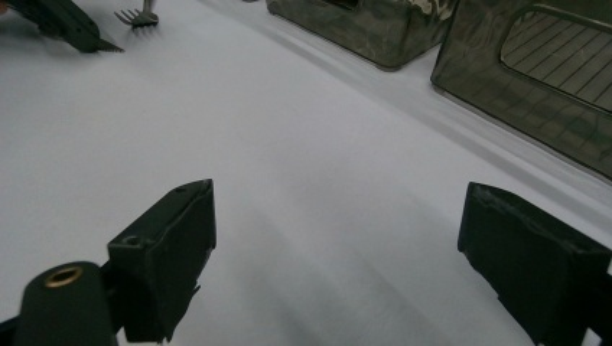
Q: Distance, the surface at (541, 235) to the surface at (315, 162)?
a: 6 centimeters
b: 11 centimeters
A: b
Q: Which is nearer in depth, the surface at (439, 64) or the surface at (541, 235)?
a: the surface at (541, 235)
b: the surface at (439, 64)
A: a
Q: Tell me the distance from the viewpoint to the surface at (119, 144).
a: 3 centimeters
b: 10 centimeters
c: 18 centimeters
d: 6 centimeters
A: c
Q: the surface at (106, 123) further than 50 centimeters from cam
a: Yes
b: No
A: b
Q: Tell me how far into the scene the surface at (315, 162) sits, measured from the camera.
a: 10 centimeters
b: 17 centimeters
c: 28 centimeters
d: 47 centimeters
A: b
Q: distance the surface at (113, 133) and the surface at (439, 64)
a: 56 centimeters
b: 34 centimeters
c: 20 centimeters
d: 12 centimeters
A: c
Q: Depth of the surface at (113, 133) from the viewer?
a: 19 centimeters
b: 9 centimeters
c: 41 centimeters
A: a
